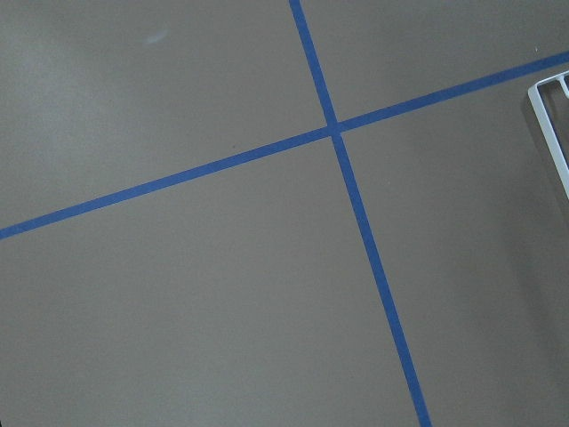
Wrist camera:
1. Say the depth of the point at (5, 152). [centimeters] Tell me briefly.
The point at (5, 152) has a depth from the camera of 42.9 centimeters.
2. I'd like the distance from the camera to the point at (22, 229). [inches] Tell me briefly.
From where the picture was taken, the point at (22, 229) is about 16.7 inches away.
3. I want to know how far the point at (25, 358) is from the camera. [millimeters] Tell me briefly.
The point at (25, 358) appears at a camera distance of 419 millimeters.
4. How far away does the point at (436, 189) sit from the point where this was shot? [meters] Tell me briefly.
The point at (436, 189) appears at a camera distance of 0.388 meters.
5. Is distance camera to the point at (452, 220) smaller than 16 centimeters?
no
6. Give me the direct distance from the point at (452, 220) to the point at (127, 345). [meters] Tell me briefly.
Taking depth into account, the point at (452, 220) and the point at (127, 345) are 0.337 meters apart.
